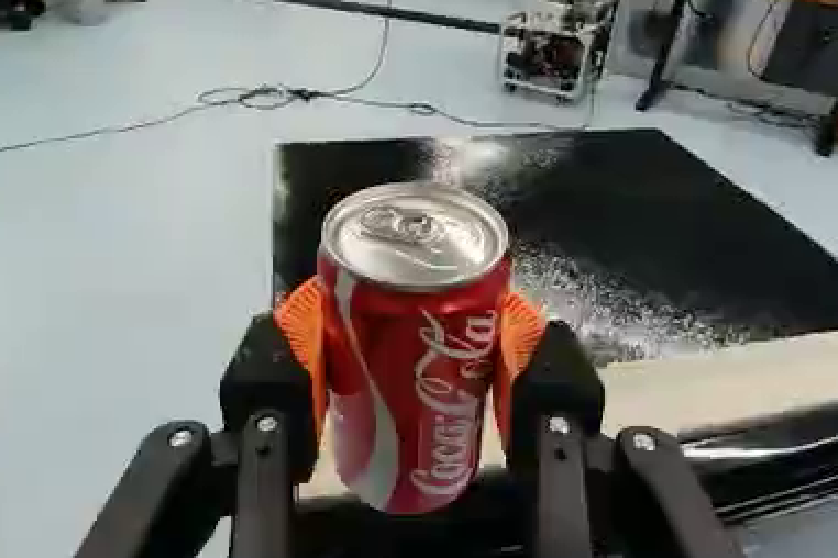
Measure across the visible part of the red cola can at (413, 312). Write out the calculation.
True size ≈ 11.4 cm
Edge pixels: (413, 183), (413, 512)
Size in pixels = 512 - 183 = 329 px
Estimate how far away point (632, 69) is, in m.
3.352
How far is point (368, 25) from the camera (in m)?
4.032
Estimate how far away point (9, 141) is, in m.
2.107
